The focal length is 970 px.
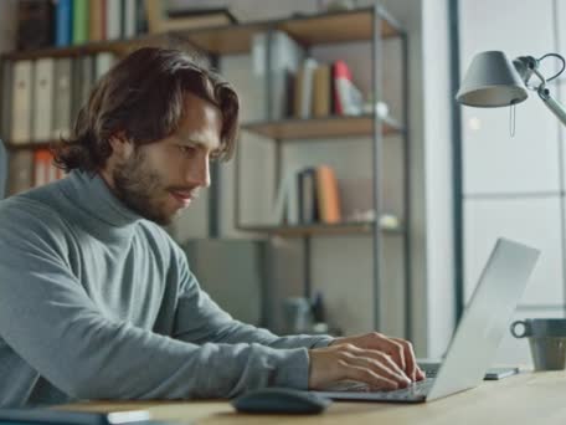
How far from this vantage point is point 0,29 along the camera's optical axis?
4.03m

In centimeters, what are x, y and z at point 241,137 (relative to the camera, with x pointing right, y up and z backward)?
(-16, 29, -380)

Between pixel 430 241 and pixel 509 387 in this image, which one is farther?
pixel 430 241

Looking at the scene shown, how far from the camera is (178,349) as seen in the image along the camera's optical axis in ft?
3.99

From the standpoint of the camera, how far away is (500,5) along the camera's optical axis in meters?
3.78

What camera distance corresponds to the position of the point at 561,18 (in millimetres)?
3673

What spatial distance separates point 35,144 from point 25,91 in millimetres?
233

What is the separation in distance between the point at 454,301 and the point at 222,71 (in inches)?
50.8

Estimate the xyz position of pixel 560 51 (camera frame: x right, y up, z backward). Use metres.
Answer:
(1.05, 0.61, -3.67)

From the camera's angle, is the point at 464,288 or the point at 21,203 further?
the point at 464,288

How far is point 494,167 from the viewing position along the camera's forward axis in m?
3.72

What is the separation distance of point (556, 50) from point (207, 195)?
1442 mm

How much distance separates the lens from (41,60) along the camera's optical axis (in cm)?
390

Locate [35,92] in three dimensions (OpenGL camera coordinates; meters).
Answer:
(-1.00, 0.48, -3.89)

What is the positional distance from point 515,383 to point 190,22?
2510 millimetres

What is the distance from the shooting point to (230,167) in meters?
3.82

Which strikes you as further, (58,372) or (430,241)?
(430,241)

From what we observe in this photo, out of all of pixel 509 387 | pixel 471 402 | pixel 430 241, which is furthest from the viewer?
pixel 430 241

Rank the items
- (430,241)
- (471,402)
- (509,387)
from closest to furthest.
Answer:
(471,402)
(509,387)
(430,241)

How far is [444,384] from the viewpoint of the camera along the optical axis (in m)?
1.20

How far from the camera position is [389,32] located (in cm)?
358

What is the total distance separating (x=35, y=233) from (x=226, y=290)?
2.09 meters

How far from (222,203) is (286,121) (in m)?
0.54
